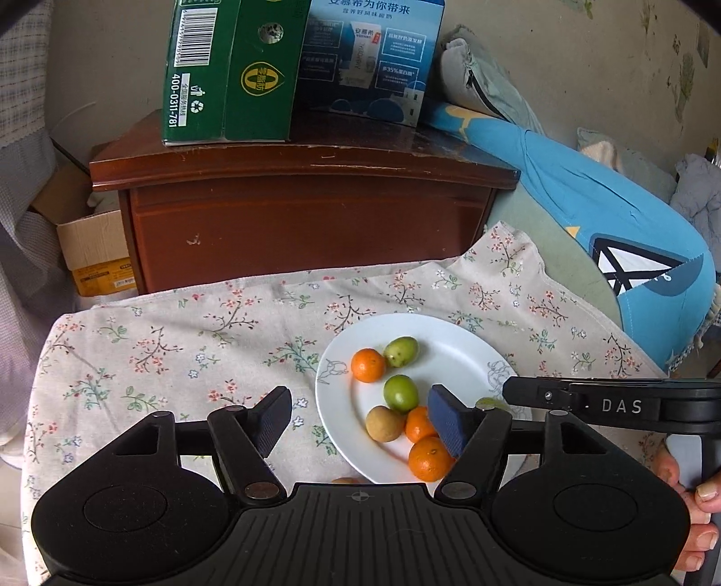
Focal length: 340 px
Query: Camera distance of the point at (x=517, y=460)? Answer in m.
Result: 0.241 m
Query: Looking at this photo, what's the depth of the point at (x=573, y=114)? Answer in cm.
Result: 79.0 cm
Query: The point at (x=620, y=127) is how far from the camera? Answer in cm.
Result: 86.1 cm
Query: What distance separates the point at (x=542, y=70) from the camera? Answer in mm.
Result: 684 mm
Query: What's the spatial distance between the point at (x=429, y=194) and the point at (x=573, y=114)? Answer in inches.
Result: 35.0 in
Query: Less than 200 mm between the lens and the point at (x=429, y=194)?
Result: no
